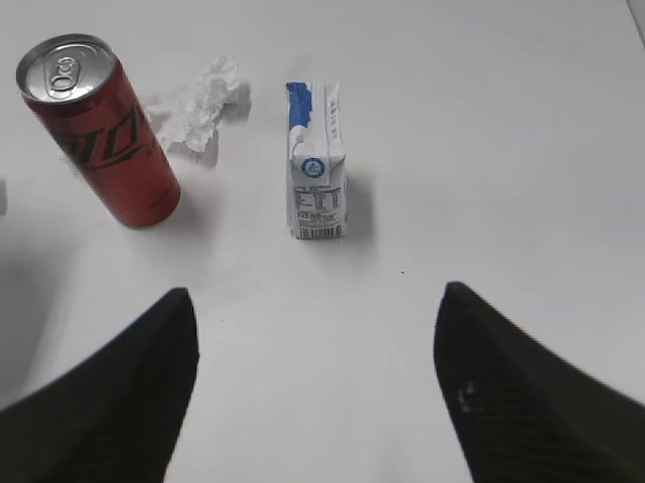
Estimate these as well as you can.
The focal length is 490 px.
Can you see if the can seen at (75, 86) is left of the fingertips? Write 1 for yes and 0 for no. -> 1
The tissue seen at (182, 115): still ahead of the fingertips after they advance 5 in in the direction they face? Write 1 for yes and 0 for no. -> 1
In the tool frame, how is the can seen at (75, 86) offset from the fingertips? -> left 5.1 in, up 1.2 in, forward 7.1 in
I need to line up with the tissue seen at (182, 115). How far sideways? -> left 4.4 in
